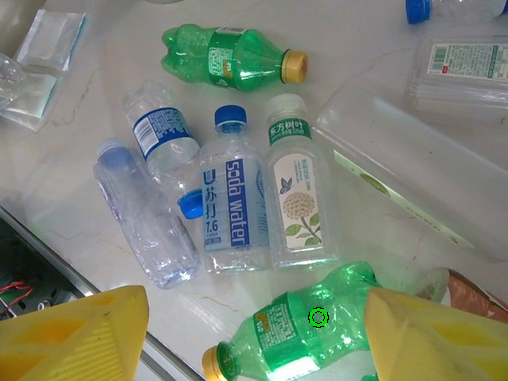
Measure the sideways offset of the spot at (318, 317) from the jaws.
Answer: right 46 mm
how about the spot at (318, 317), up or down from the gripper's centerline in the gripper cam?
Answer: down
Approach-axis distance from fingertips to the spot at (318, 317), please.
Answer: approximately 91 mm
